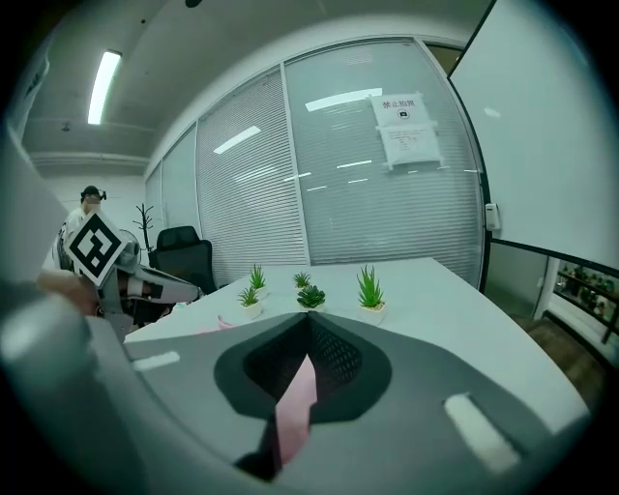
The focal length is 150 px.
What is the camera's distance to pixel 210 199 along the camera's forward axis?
1165mm

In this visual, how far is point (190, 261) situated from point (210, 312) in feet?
2.866

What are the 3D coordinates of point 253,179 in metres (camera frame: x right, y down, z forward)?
(-0.402, -0.450, 0.971)

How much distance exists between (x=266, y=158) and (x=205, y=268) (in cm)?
100.5

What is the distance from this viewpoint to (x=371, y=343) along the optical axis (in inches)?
2.43

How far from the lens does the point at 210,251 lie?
44.27 inches

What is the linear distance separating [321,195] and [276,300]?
2.041 ft

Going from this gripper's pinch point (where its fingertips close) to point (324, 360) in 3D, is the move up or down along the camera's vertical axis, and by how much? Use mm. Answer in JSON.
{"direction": "down", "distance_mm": 26}

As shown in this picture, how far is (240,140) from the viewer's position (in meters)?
0.965

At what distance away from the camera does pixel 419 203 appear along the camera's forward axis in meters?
0.666

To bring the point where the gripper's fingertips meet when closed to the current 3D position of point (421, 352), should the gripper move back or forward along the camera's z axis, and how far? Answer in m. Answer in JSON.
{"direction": "back", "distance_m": 0.059}

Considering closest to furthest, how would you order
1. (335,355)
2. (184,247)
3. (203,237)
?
(335,355) → (184,247) → (203,237)

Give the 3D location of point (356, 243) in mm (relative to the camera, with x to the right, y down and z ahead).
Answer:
(266, 8, 812)

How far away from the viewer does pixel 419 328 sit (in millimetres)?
238

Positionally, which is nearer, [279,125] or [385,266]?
[385,266]

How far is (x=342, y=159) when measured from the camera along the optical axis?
76.3 cm

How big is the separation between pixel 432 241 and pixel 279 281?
0.844m

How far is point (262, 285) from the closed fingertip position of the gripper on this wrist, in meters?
0.445

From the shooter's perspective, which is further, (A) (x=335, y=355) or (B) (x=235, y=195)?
(B) (x=235, y=195)

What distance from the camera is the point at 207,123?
108.7 cm

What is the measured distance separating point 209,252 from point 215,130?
1170 millimetres

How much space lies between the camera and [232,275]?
119.4 centimetres

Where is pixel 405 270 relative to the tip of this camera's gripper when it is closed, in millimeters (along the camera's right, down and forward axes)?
(412, 68, 442)

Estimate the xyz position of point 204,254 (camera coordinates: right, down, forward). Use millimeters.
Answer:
(-892, 111, 1085)

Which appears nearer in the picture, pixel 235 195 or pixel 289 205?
pixel 289 205

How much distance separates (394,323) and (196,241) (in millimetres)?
1370

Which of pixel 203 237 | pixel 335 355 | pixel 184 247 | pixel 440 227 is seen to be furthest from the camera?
pixel 203 237
